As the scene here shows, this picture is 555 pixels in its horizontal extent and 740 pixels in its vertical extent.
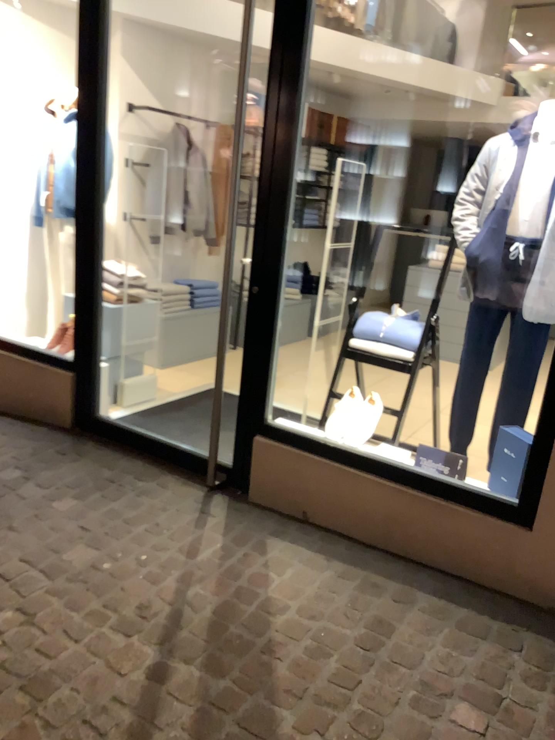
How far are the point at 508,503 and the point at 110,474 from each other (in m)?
1.78

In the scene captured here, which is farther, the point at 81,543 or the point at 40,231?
the point at 40,231

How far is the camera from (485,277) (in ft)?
8.52

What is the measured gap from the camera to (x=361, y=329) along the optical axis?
9.68ft

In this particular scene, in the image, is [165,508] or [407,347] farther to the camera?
[407,347]

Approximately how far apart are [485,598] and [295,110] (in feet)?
6.41

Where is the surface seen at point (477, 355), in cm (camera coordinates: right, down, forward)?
(88, -3, 271)

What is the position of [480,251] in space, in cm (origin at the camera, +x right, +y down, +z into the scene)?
(84, -46, 257)

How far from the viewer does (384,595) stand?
2186 millimetres

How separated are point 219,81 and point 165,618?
424cm

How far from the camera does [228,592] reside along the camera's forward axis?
216 cm

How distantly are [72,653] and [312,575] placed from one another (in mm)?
860

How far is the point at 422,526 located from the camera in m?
2.38

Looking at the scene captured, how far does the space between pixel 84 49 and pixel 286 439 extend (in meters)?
2.03

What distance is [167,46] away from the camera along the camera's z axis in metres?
4.42

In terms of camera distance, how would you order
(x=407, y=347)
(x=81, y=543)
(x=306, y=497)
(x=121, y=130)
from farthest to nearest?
(x=121, y=130)
(x=407, y=347)
(x=306, y=497)
(x=81, y=543)

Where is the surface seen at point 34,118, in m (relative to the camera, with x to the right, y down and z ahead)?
(-1.53, -1.54, 3.92)

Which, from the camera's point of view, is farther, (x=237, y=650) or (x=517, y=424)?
(x=517, y=424)

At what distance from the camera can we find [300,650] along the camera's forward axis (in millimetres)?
1899

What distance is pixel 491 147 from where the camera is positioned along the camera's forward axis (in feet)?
8.36

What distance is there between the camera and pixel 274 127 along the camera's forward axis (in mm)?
2410

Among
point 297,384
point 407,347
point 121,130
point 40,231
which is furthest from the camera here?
point 297,384

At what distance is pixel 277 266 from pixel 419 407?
237cm
